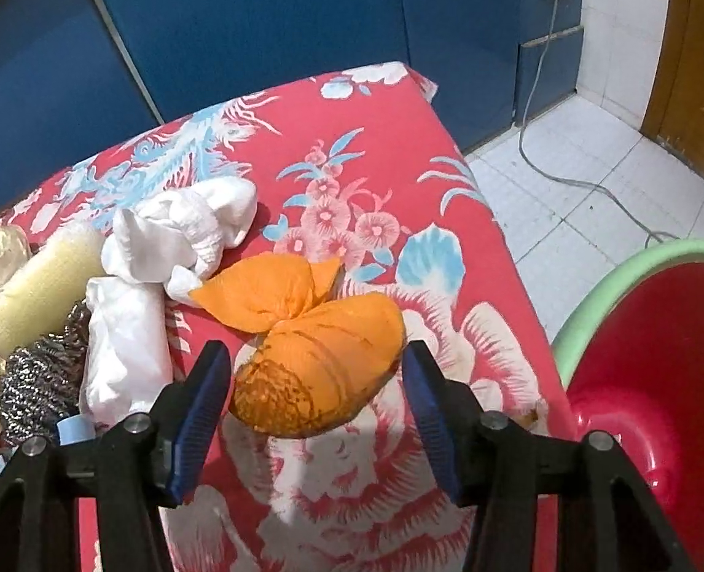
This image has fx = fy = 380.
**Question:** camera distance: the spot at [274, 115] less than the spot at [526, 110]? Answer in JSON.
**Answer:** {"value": true}

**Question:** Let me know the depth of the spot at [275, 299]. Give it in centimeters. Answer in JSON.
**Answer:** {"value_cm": 12.6}

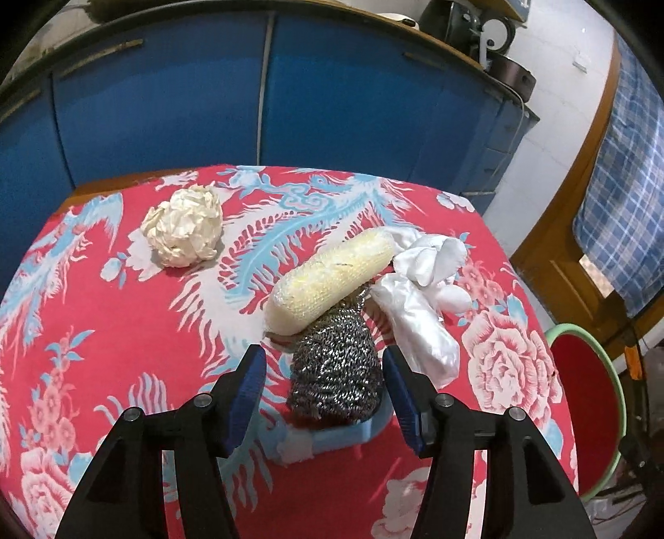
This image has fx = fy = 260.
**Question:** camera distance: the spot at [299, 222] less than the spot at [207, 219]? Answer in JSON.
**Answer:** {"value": false}

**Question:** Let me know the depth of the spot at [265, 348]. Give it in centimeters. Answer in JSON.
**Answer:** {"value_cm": 14.1}

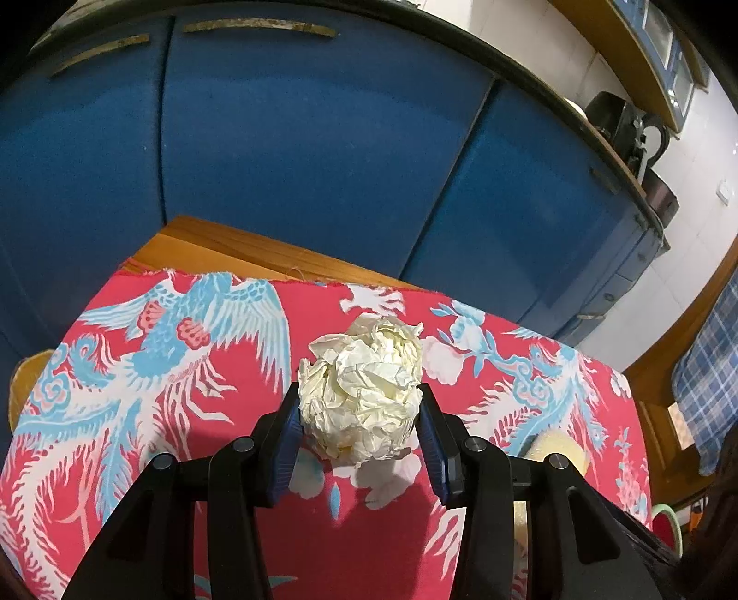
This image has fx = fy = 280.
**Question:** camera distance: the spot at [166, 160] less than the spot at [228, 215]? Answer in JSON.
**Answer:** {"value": true}

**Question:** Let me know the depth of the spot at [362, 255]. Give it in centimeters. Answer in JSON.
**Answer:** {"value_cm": 43.6}

